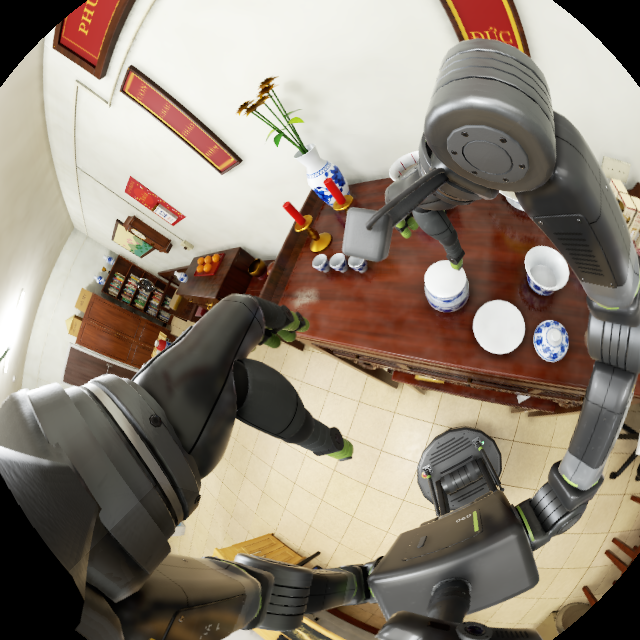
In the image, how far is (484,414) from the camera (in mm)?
1230

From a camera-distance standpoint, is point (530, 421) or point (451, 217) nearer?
point (451, 217)

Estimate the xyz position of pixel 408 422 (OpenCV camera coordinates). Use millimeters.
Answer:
(626, 725, 1501)

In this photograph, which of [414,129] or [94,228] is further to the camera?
[94,228]

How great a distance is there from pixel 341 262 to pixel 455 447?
3.981ft

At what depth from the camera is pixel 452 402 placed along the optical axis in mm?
1389

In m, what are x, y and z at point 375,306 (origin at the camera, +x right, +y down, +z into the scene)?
(0.131, -0.032, 0.552)

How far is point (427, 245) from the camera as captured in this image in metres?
0.535

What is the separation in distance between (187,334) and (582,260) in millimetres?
254

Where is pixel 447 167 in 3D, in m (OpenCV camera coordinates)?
(0.076, -0.091, 0.108)

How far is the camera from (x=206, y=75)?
425mm

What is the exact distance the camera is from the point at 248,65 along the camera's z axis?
15.64 inches

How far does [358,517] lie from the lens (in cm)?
135.0

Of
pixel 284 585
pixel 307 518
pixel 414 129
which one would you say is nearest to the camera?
pixel 284 585

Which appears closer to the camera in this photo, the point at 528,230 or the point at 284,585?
the point at 284,585

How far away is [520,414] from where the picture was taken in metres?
1.081

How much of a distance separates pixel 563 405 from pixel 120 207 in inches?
129.74

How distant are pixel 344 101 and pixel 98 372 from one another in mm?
5768

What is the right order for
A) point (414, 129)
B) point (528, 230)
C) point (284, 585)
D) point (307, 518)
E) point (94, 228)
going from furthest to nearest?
point (94, 228)
point (307, 518)
point (414, 129)
point (528, 230)
point (284, 585)

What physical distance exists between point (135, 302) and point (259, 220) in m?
4.313

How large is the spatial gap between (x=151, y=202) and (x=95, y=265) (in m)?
3.689

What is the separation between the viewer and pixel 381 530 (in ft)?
3.995

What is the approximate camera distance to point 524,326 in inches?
13.24
